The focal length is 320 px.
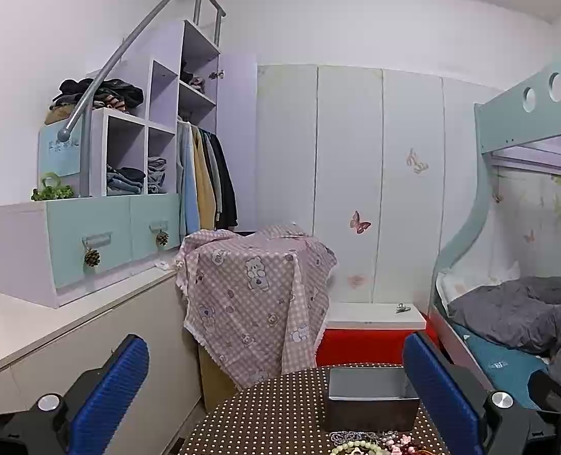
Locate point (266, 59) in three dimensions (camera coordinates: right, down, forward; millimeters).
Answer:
(-84, -1064, 1794)

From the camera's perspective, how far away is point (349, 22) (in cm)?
169.2

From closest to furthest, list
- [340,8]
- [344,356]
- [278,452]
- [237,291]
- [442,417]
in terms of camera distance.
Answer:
[442,417], [278,452], [237,291], [344,356], [340,8]

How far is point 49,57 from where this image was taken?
2.899 feet

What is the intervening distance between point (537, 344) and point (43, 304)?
70.80 inches

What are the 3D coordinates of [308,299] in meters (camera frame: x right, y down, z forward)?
(0.133, 0.333, 1.445)

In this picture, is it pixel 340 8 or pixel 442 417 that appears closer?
pixel 442 417

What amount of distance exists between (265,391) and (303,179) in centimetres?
145.8

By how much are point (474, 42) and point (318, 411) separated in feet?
7.543

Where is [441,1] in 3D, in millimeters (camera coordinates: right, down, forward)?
(1117, -1594, 1566)

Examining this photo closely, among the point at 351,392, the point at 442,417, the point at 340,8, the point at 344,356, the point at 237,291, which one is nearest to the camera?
the point at 442,417

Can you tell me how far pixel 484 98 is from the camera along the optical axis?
160.2 centimetres

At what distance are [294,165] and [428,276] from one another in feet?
3.474

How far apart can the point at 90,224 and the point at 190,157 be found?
0.653 meters

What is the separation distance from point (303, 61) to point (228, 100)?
52.6cm

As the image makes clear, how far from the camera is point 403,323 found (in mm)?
1533

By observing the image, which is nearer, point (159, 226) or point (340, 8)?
point (159, 226)

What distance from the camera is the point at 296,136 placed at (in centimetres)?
182.0

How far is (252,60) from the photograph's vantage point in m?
1.731

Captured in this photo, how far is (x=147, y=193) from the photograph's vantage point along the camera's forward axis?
3.858 feet

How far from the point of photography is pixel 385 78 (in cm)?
170.2

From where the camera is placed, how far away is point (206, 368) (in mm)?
1278

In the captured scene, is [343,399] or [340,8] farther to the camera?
[340,8]
